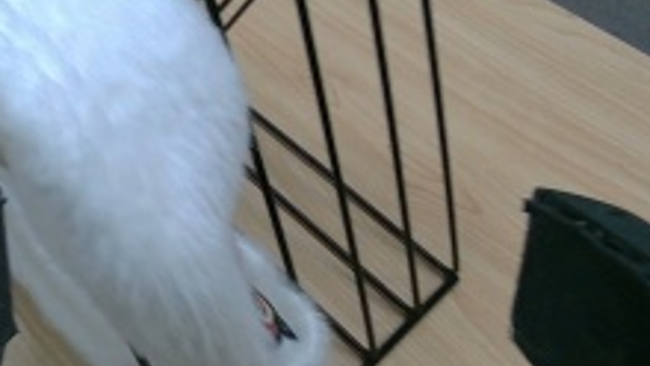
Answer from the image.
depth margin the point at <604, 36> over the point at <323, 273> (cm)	14
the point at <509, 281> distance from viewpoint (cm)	34
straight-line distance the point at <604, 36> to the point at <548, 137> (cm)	11
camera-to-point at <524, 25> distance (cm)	46
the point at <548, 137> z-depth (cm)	40
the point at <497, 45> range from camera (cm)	44
